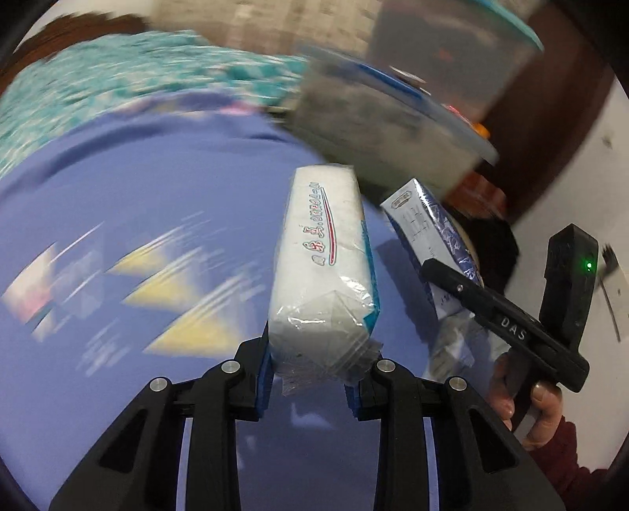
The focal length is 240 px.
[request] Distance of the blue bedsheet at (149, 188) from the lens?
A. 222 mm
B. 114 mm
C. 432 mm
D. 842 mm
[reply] A.
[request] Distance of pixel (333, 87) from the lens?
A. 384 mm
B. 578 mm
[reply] A.
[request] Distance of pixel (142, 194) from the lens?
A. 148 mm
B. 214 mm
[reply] B.
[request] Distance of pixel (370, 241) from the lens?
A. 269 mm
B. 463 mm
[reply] A.
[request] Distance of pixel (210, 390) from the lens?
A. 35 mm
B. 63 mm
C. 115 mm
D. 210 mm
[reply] B.
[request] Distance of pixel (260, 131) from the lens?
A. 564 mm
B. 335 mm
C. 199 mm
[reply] B.
